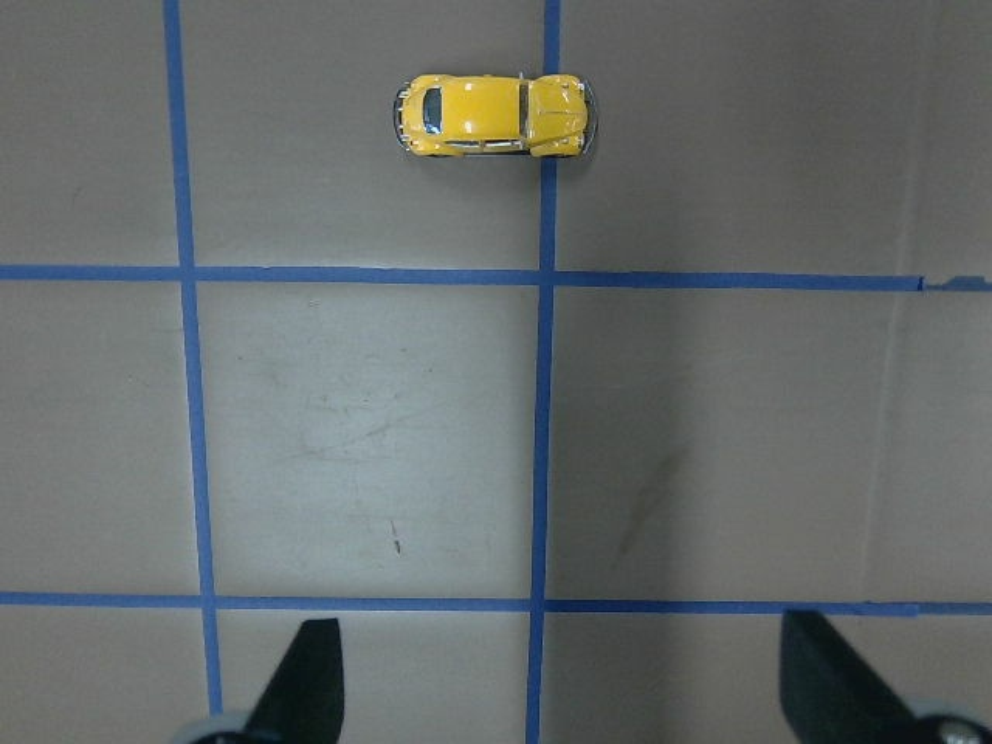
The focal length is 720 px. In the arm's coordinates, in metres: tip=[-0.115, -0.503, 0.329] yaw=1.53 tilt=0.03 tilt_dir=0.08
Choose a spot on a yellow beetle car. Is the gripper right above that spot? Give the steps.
Yellow beetle car: at (445, 115)
Where the gripper would land: (519, 385)
Offset right in the picture: about -0.043 m
Offset up in the picture: about 0.171 m
Picture right, in the arm's axes = (cos(yaw), sin(yaw)) = (cos(1.53), sin(1.53)) = (0.041, 0.999)
Picture up, in the arm's axes = (-sin(yaw), cos(yaw)) = (-0.999, 0.041)
Move = offset right * picture right + offset up * picture up = -0.043 * (0.041, 0.999) + 0.171 * (-0.999, 0.041) = (-0.173, -0.036) m
New position = tip + move = (-0.115, -0.503) + (-0.173, -0.036) = (-0.288, -0.539) m
Distance to move = sqrt((-0.173)^2 + (-0.036)^2) = 0.177 m
Lined up (within 0.02 m)? 0.177 >= 0.02, so no
